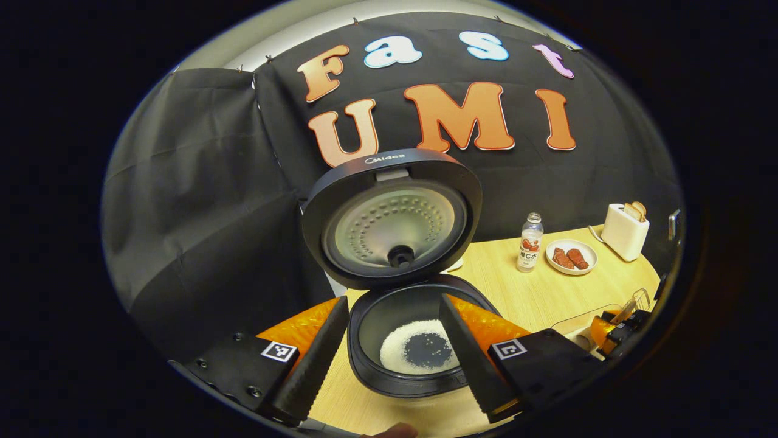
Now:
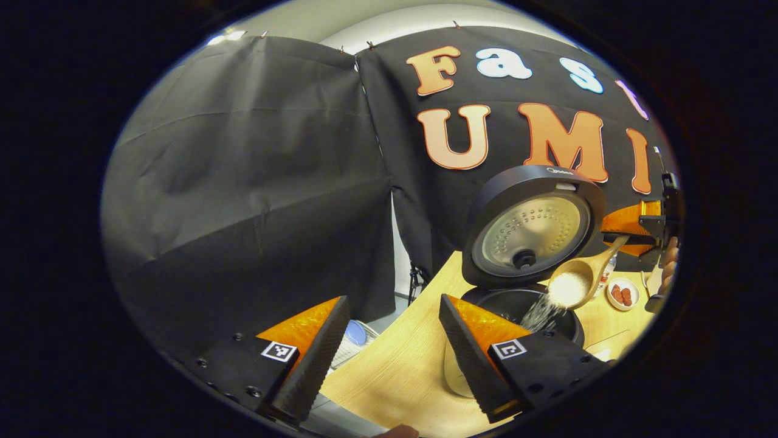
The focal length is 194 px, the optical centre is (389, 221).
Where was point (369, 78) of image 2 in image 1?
[265, 93]
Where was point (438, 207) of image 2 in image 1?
hidden
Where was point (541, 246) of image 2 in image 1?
[415, 239]
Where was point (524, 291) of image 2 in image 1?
[421, 286]
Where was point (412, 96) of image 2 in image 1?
[302, 104]
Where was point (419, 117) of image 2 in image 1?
[310, 124]
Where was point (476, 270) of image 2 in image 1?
[350, 277]
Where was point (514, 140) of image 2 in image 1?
[404, 127]
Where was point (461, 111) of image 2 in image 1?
[347, 109]
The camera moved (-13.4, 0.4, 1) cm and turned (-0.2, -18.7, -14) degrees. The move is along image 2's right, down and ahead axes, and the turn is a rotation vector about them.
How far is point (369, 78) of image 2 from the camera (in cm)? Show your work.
Match in image 1: (265, 93)
Lens distortion: too large to triangulate
Depth ≈ 88.3 cm
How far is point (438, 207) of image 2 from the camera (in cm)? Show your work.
Match in image 1: hidden, so can't triangulate
Depth ≈ 98.5 cm
